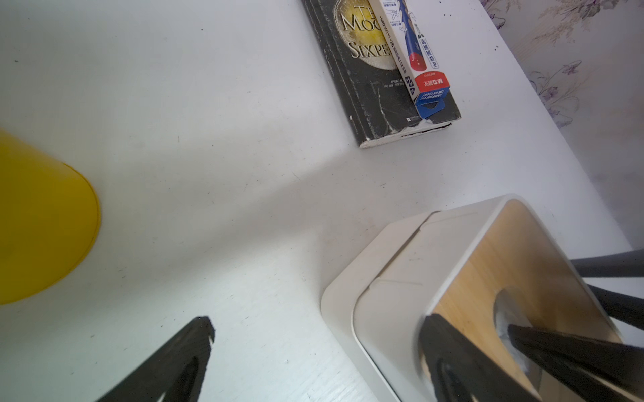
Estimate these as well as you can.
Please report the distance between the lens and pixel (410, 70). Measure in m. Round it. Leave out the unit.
0.26
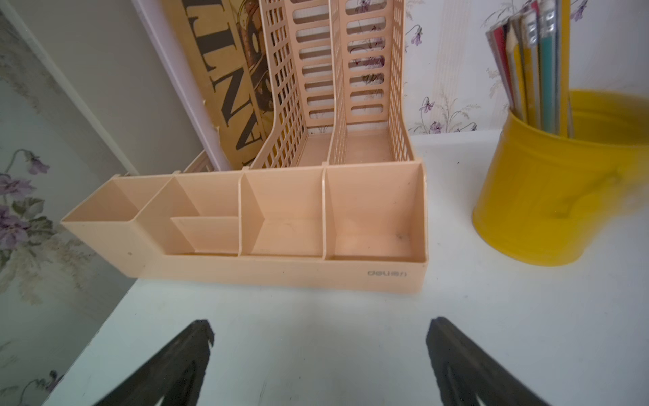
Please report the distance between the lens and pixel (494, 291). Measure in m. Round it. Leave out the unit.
0.20
